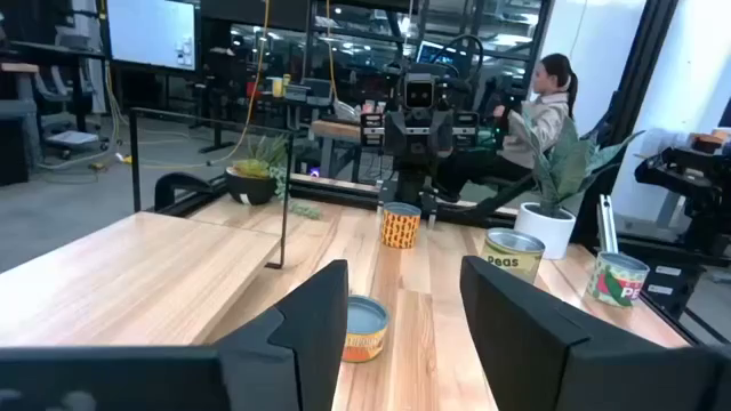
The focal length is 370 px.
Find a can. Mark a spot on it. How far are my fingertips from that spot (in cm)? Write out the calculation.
Where the fingertips would meet: pixel (403, 274), depth ≈ 11.0 cm
Can: pixel (514, 249), depth ≈ 40.7 cm
Forward = object depth − fingertip depth = 40.7 − 11.0 = 29.7 cm
Right of the fingertips ≈ 15.1 cm
Down from the fingertips ≈ 2.5 cm
Total distance = √(forward² + right² + down²) = √(29.7² + 15.1² + 2.5²) = 33.4 cm
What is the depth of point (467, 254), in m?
0.626
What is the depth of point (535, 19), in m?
3.391
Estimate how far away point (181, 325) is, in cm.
29.4
